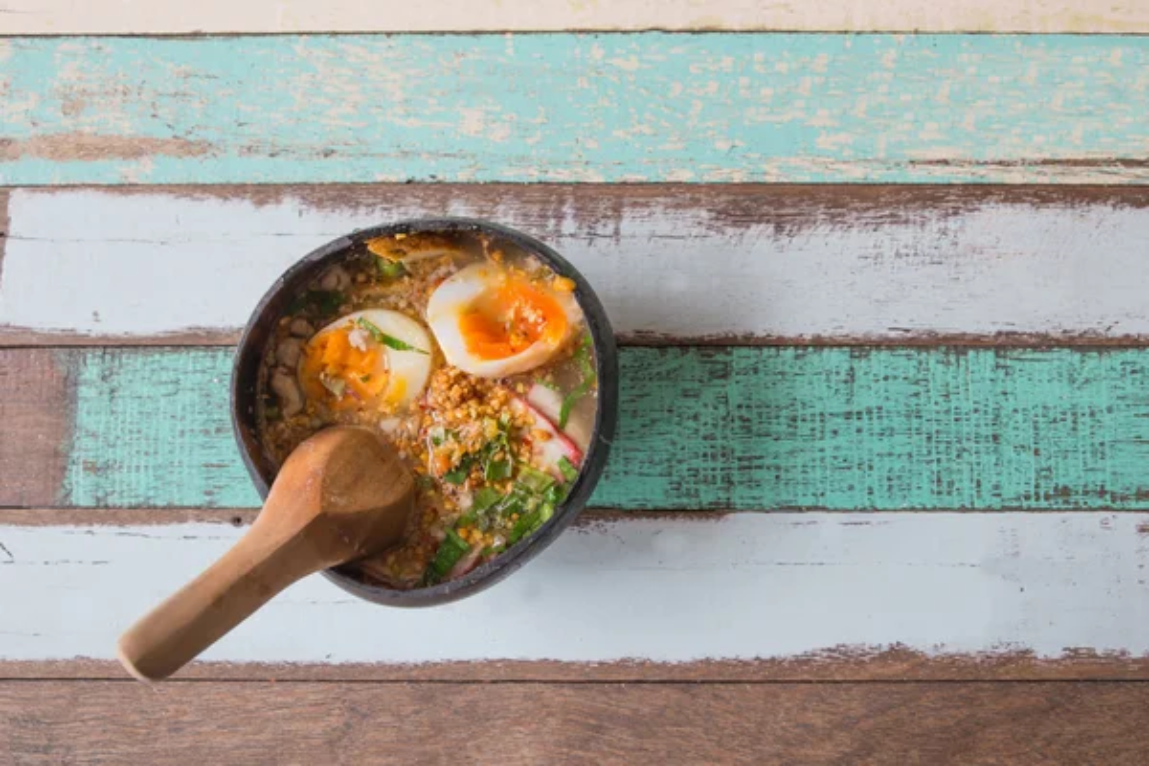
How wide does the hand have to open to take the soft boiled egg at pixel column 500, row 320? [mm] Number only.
40
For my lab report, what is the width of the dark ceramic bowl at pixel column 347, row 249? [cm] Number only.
14.1
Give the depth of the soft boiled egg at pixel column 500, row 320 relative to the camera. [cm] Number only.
64.0
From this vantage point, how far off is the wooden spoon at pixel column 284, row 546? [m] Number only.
0.573
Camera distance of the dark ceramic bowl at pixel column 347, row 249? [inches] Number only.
24.3
